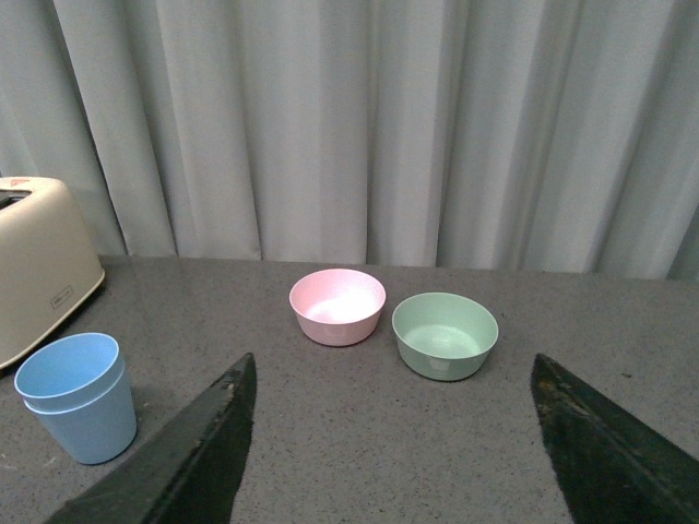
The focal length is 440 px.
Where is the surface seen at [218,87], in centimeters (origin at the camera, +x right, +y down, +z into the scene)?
(-17.3, -23.6, 56.9)

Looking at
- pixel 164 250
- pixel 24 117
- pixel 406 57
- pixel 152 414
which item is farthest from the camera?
pixel 164 250

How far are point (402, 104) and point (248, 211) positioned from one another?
0.919 ft

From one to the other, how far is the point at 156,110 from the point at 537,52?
52.0 centimetres

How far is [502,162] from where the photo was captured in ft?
2.041

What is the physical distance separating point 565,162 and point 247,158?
469 millimetres

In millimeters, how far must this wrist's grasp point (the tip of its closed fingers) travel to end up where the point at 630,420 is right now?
48

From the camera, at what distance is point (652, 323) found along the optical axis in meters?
0.569

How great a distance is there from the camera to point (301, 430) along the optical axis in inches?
16.62

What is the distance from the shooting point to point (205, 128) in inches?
23.40

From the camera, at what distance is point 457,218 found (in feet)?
2.272

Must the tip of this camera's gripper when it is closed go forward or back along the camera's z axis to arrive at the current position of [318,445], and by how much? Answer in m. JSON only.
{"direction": "forward", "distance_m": 0.307}

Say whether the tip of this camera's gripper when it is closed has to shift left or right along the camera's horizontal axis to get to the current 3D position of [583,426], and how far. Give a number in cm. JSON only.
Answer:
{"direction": "right", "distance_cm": 3.6}

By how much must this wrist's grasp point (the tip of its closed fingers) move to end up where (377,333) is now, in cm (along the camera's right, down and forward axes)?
(2.6, 6.2, 45.2)

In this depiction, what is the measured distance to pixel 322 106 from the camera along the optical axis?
22.60 inches

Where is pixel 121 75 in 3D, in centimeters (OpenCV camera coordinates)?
(-30.0, -25.2, 56.7)

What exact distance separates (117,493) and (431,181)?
2.004ft

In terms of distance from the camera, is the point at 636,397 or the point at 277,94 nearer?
the point at 636,397

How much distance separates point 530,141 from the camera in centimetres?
61.4

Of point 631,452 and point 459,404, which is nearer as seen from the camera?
point 631,452

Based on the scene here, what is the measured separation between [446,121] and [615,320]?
0.351m

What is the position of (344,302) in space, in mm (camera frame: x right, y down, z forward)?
(-8, 49, 600)

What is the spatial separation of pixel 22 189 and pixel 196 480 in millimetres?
630

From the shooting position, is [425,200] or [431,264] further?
[431,264]

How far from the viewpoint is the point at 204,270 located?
2.269ft

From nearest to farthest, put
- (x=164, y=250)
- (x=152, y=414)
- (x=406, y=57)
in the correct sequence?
(x=152, y=414) → (x=406, y=57) → (x=164, y=250)

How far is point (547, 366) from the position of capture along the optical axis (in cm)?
9.4
